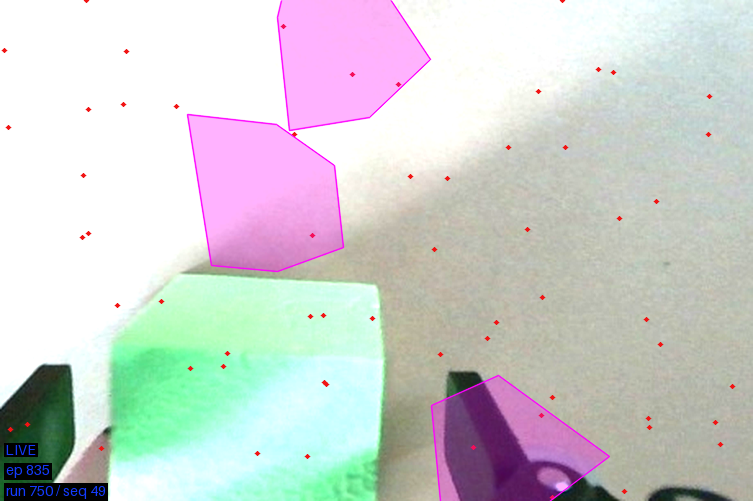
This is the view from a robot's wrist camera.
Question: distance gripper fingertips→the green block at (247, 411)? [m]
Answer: 0.030 meters

